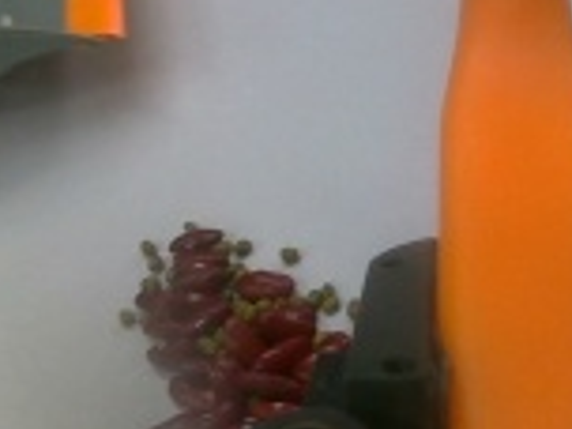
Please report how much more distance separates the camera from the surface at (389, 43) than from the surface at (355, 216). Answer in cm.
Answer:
Close to 4.7 centimeters.
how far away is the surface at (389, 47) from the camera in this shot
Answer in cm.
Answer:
Around 27.3 centimeters.
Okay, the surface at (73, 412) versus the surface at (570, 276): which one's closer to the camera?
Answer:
Should be the surface at (570, 276).
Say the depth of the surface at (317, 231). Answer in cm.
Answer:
Estimated at 22.9 centimeters.
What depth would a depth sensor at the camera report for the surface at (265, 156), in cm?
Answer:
Estimated at 25.8 centimeters.
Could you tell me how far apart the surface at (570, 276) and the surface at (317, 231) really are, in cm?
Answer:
Approximately 14.4 centimeters.
